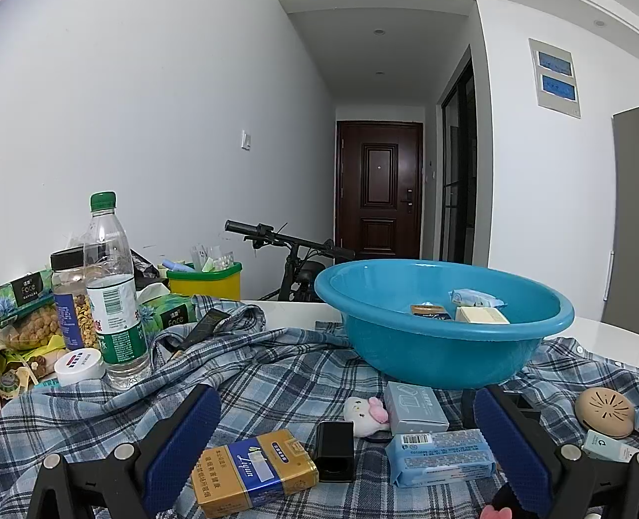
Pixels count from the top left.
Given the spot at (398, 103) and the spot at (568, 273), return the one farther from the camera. The spot at (398, 103)
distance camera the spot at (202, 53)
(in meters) About 0.91 m
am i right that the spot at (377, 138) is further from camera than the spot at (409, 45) Yes
